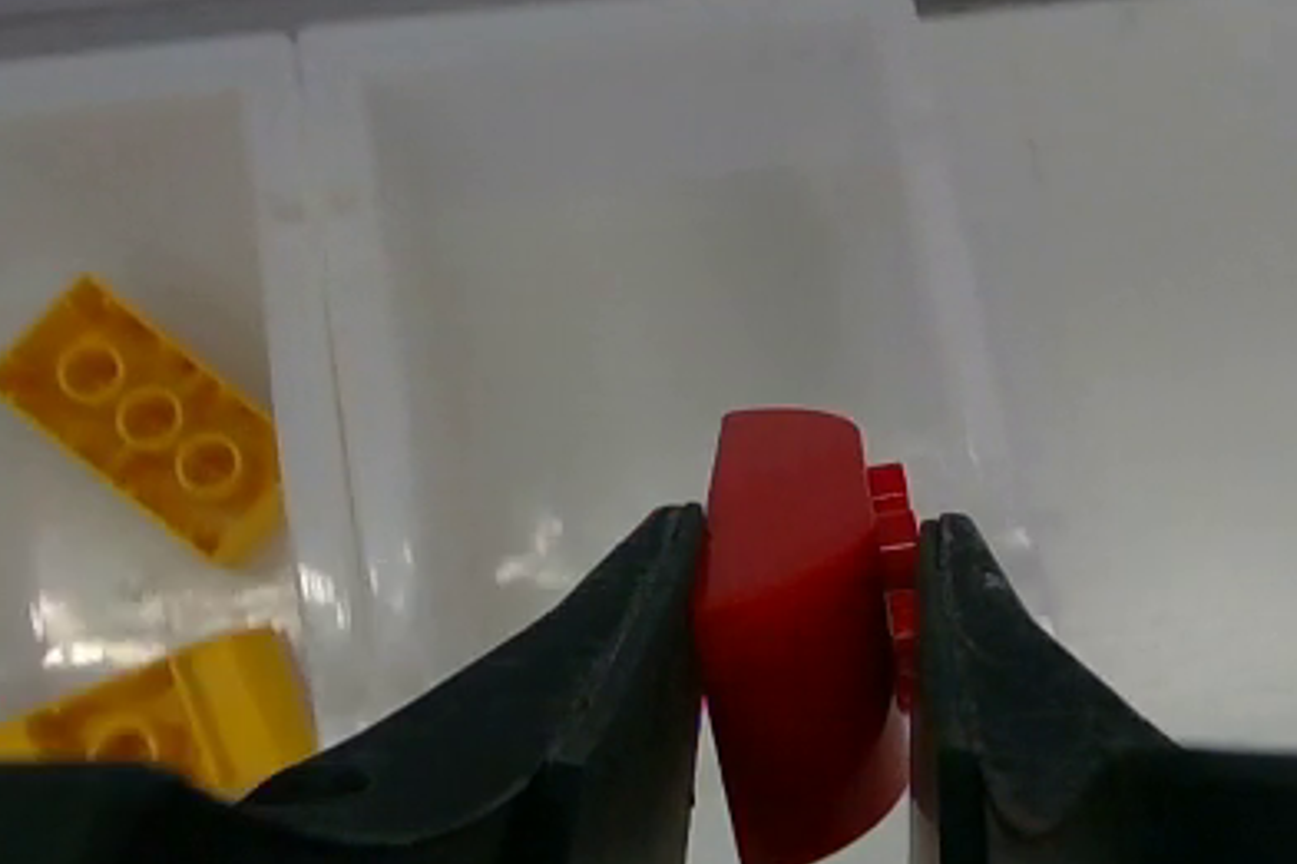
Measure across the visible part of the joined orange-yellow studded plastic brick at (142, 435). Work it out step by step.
Real size ≈ 3.1 cm
Edge pixels: (107, 482), (200, 361)
Size in the image = √((200 − 107)² + (482 − 361)²) = 153 px
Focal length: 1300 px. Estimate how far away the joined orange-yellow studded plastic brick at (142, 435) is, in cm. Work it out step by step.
Distance = focal length × real size / size in the image = 1300 × 3.1 / 153 = 26.3 cm
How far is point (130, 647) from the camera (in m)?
0.284
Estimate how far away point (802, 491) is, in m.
0.142
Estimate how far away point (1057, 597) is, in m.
0.323
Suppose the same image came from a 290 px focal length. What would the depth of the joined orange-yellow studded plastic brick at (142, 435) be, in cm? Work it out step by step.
Distance = focal length × real size / size in the image = 290 × 3.1 / 153 = 5.9 cm
